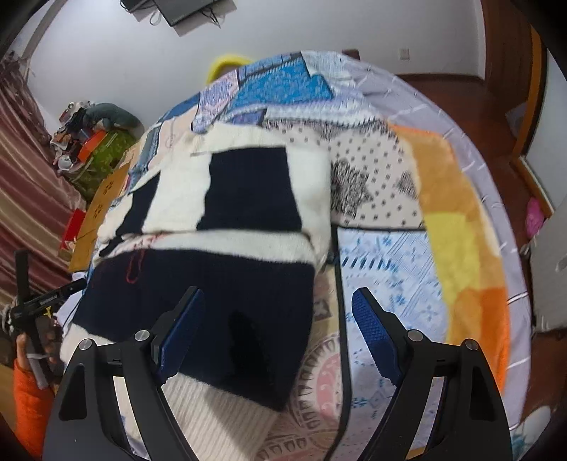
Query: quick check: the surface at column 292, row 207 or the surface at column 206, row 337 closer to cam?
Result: The surface at column 206, row 337, it seems.
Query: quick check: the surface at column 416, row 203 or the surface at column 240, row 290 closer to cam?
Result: The surface at column 240, row 290, it seems.
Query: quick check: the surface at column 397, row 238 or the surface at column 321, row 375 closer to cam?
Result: The surface at column 321, row 375, it seems.
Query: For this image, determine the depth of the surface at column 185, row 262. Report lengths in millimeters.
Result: About 162 millimetres.
